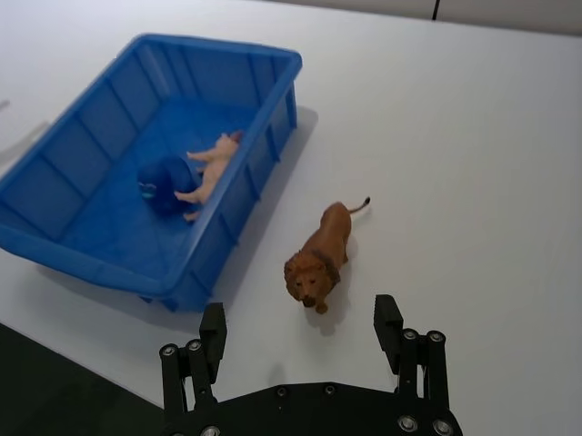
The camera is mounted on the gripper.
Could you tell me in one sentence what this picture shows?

A black gripper faces a toy lion standing on a white table, next to a blue plastic bin holding a pinkish toy animal and a round blue object.

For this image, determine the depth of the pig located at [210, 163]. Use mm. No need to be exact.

about 310 millimeters

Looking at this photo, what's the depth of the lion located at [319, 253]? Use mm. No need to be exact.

about 221 millimeters

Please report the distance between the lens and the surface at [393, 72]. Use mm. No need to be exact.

about 395 millimeters

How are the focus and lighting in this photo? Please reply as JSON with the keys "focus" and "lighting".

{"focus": "slightly soft", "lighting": "dim and diffuse, with soft shadows"}

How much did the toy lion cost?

The photo can't tell.

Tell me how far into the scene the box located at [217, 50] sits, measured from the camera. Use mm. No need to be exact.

about 335 millimeters

